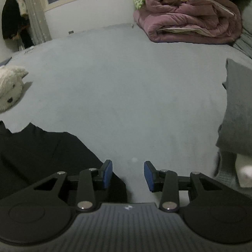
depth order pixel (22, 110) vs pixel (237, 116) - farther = Pixel (22, 110)
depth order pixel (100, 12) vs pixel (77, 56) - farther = Pixel (100, 12)
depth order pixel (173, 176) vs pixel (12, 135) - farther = Pixel (12, 135)
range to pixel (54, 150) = 20.6 cm
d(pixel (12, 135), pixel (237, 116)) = 38.8 cm
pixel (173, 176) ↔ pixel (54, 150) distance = 18.8 cm
